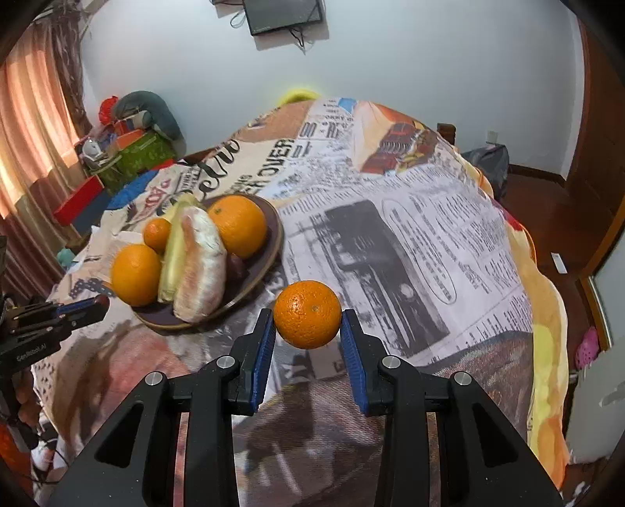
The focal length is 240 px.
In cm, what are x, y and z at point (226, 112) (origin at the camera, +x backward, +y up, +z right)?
(-129.4, 94.3, -50.7)

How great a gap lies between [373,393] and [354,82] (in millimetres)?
1473

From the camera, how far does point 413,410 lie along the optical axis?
0.05 meters

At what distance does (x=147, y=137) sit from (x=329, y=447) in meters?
1.82

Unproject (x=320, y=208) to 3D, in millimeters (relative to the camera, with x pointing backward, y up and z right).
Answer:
(-264, 55, 16)

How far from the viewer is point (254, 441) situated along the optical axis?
0.12 meters

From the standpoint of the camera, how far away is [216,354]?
16.6 centimetres

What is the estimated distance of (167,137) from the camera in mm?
1349

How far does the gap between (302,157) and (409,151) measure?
19.9cm

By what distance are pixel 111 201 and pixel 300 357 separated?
43.60 inches

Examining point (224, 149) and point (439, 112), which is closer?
point (224, 149)

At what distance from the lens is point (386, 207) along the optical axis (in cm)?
25.1

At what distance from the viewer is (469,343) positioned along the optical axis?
0.15m

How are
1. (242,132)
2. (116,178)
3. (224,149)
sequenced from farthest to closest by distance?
(116,178), (242,132), (224,149)

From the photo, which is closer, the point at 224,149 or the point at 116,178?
the point at 224,149

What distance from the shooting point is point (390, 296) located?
18.4 cm

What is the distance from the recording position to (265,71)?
108.1 cm
